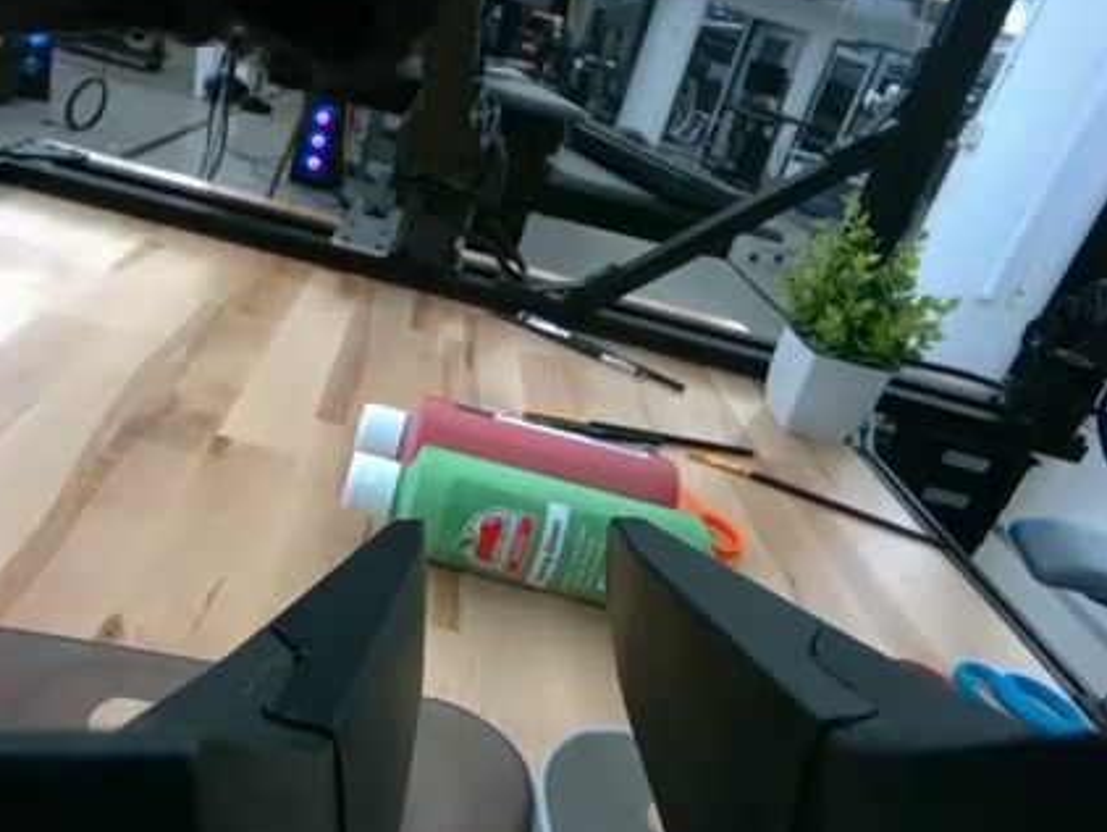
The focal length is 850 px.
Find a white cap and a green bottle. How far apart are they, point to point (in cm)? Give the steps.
White cap: pixel (371, 481), depth ~ 37.3 cm
Green bottle: pixel (518, 523), depth ~ 36.2 cm
Difference in the image plane ~ 6.6 cm
Depth difference = 37.3 - 36.2 = 1.1 cm
Distance = sqrt(difference in the image plane**2 + depth difference**2) = sqrt(6.6**2 + 1.1**2) = 6.7 cm
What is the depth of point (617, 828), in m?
0.214
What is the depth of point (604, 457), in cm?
38.2
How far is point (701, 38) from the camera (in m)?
4.286
